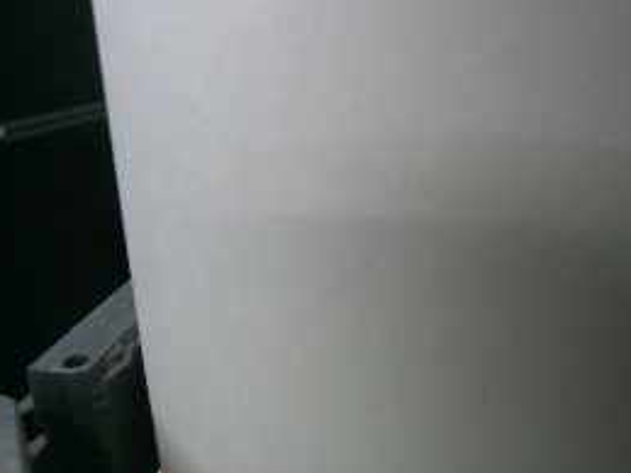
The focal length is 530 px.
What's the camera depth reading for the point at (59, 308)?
Somewhere near 1.39 m.
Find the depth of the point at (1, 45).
Around 1.24 m.
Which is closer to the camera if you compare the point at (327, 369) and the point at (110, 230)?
I'd say the point at (327, 369).
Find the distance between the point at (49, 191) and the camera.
Approximately 1.34 m.
